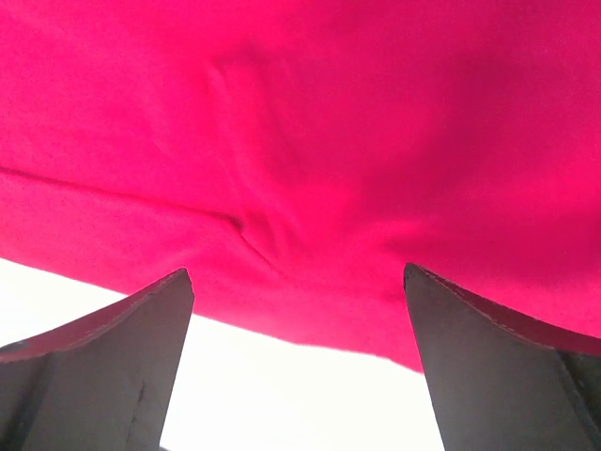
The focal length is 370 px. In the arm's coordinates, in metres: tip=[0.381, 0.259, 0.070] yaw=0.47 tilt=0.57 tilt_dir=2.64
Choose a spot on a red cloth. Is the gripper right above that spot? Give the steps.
Red cloth: pixel (293, 149)
Spot straight below the gripper: (334, 223)
Error right in the image: about -0.024 m
Error up in the image: about 0.037 m
Image right, in the arm's axes = (cos(yaw), sin(yaw)) = (cos(0.47), sin(0.47)) = (0.892, 0.453)
Image up, in the arm's axes = (-sin(yaw), cos(yaw)) = (-0.453, 0.892)
Move = error right * image right + error up * image up = -0.024 * (0.892, 0.453) + 0.037 * (-0.453, 0.892) = (-0.038, 0.022) m
New position = tip + move = (0.381, 0.259) + (-0.038, 0.022) = (0.343, 0.281) m
Length of the move = sqrt((-0.038)^2 + 0.022^2) = 0.044 m
Lined up (within 0.02 m)? 0.044 >= 0.02, so no
